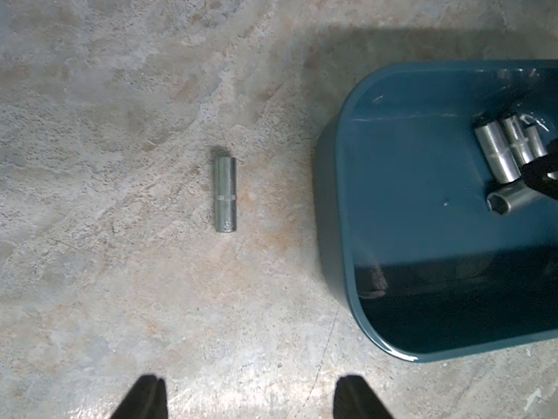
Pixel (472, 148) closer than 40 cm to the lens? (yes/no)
yes
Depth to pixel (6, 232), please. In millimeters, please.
approx. 212 mm
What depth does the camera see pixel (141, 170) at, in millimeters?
approx. 234 mm
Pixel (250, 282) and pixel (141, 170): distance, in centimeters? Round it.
approx. 10 cm
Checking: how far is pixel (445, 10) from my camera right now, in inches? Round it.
approx. 12 in
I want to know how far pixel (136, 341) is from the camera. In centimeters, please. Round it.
approx. 23 cm
